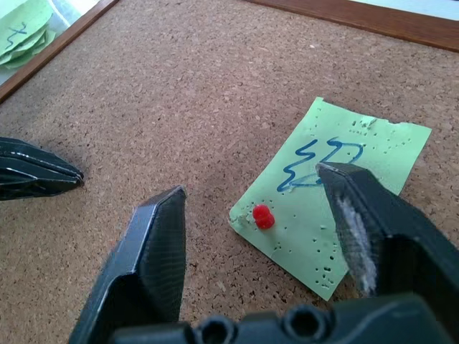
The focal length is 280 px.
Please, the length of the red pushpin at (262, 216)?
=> Roughly 0.012 metres.
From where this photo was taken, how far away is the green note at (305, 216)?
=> Maybe 0.117 metres.
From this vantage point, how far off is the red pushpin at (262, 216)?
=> Maybe 0.114 metres.
